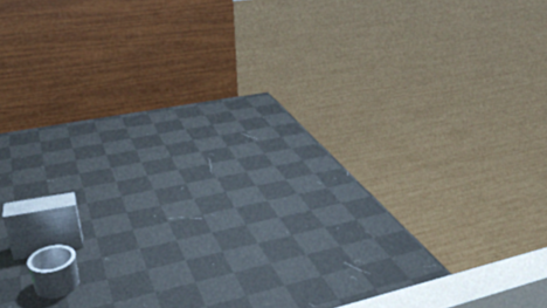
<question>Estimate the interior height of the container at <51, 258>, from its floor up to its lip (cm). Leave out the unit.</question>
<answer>3.3</answer>
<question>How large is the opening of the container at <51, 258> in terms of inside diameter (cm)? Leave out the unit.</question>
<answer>4.1</answer>
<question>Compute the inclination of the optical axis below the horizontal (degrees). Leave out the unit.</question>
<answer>27</answer>
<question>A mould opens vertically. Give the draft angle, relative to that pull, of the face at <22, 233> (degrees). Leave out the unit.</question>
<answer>0</answer>
